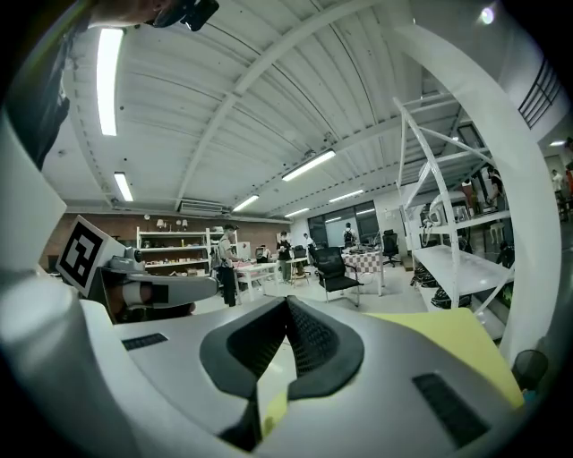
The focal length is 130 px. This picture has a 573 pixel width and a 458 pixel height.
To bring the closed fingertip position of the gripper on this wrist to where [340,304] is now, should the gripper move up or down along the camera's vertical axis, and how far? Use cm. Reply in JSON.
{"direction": "down", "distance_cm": 117.4}

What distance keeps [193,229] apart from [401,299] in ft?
17.679

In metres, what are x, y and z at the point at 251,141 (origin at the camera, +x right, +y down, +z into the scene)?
(-0.616, -1.488, 2.019)

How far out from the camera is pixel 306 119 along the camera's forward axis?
1713 mm

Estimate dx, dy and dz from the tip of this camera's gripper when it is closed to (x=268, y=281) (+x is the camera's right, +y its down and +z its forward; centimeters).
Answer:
(-64.4, 169.7, 425.0)

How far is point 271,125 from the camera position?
176.4 centimetres

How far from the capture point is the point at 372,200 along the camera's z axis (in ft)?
14.942

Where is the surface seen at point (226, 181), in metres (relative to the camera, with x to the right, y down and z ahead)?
(-1.496, -1.178, 3.028)

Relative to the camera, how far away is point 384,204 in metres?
4.307

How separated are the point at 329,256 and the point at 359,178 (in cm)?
299.6

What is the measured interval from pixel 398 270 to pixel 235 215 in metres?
5.396

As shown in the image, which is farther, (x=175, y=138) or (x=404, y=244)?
(x=404, y=244)

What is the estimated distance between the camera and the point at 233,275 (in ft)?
8.367

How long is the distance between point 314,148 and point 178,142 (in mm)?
2428

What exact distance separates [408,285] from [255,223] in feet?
16.558

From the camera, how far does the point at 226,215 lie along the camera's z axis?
4.473 meters

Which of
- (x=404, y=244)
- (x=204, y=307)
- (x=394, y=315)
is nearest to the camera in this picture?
(x=394, y=315)

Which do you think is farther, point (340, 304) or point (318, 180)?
point (318, 180)

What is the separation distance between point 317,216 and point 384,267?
289.0 cm

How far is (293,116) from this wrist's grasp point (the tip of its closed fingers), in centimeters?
229.8

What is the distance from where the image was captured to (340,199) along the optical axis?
4.594 m

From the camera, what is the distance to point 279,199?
471.7 centimetres

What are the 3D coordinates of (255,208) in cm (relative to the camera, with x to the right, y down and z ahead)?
(-125.4, -80.9, 520.2)

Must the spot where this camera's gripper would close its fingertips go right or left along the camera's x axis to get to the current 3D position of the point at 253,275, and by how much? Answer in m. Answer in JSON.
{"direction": "left", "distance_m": 0.696}

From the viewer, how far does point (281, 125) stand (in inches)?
70.54

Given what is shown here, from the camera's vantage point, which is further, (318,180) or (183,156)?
(318,180)

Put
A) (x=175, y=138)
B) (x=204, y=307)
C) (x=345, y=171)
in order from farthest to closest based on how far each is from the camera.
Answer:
(x=345, y=171), (x=204, y=307), (x=175, y=138)
